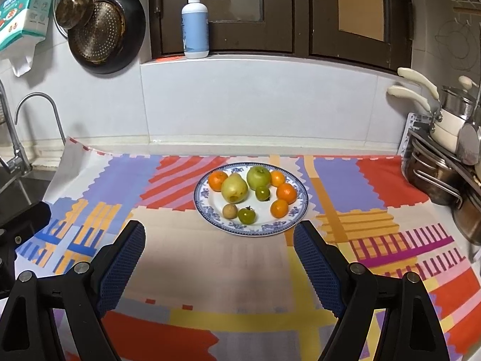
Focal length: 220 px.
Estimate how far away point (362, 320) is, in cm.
4.4
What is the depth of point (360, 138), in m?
0.51
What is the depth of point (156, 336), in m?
0.19
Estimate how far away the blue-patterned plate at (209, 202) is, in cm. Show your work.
True span ≈ 21.7 cm
Edge pixels: (193, 199), (308, 199)
Span in pixels = 308 - 193 = 115 px
Depth = focal length × true span / span in pixels = 220 × 21.7 / 115 = 41.5 cm
